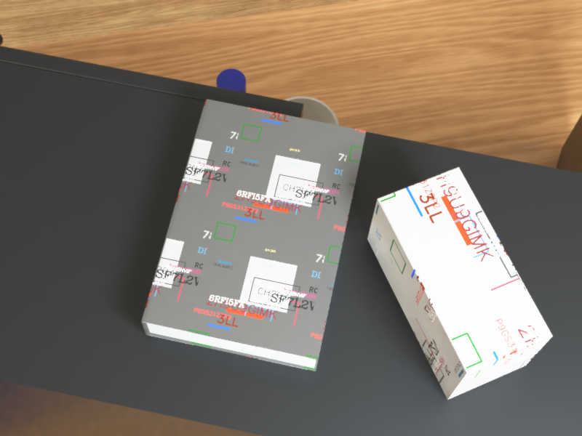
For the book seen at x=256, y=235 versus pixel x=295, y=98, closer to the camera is the book seen at x=256, y=235.
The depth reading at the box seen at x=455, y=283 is 66 centimetres.
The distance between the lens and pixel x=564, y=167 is 115 centimetres.
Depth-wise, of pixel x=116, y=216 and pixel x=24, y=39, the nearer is pixel x=116, y=216.
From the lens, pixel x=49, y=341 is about 71 centimetres away.
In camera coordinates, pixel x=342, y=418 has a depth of 69 centimetres.
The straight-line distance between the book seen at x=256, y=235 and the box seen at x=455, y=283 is 15 centimetres.
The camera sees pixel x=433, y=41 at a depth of 131 centimetres.
